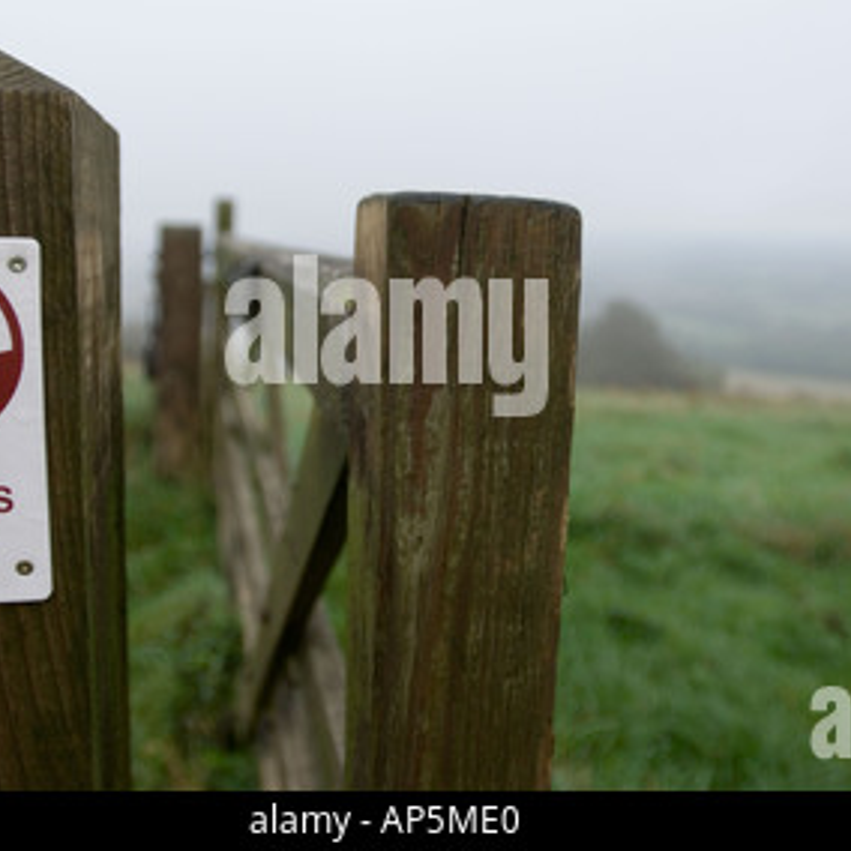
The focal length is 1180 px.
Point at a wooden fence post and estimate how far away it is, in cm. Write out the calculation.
Pixel: (459, 513)
Edges: (441, 783), (477, 202)
Apparent span = sqrt((477 - 441)**2 + (783 - 202)**2) = 582 px
Actual span ~ 29.0 cm
Depth = focal length * actual span / apparent span = 1180 * 29.0 / 582 = 58.8 cm
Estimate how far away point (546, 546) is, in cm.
59.4
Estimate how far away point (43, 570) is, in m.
0.56
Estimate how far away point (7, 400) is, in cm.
54.4
